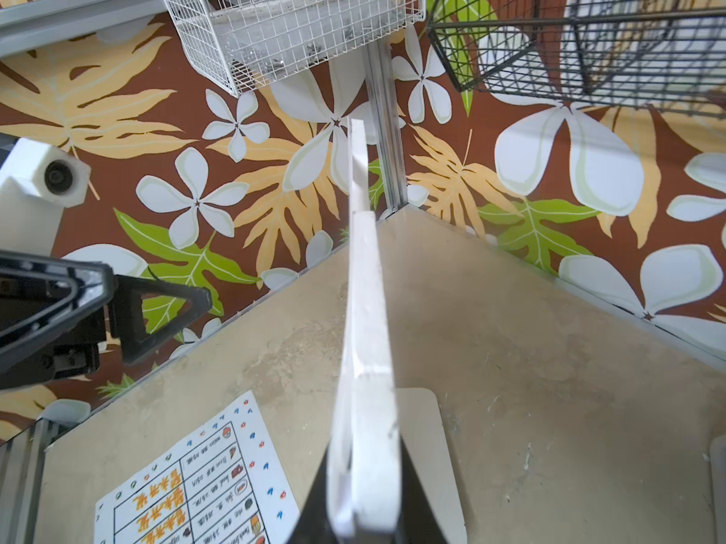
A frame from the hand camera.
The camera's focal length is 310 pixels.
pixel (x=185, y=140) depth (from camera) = 0.431 m
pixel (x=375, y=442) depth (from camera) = 0.053 m
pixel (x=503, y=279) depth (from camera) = 0.473 m
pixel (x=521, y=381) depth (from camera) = 0.364 m
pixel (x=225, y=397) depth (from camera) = 0.437 m
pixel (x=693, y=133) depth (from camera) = 0.279 m
